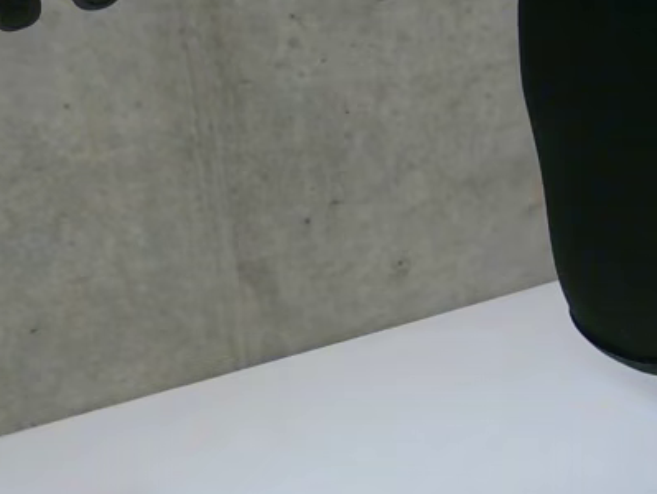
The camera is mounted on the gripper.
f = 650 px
How long would a straight line from the surface at [228, 144] to the surface at [51, 15] be? Measure in cm. Answer: About 21.6 centimetres, straight-line.
closer one? the surface at [51, 15] / the surface at [290, 293] Answer: The surface at [51, 15], I think.
I'd like to know which is nearer the camera: the worktop at [341, 478] or the surface at [4, 381]. Answer: The worktop at [341, 478] is closer.
If I'm looking through this camera, how far away is the surface at [228, 144]? Measure in cm. Answer: 69.0 centimetres.
Estimate how far from the lens the surface at [583, 488] is. Measure in cm. Answer: The surface at [583, 488] sits about 51.3 centimetres away.
Estimate the camera's range to the surface at [506, 424]. Measure in cm. Answer: Its depth is about 60.4 centimetres.
Estimate the camera's range to the surface at [48, 104]. Measure in cm. Answer: It's 61.1 centimetres away.
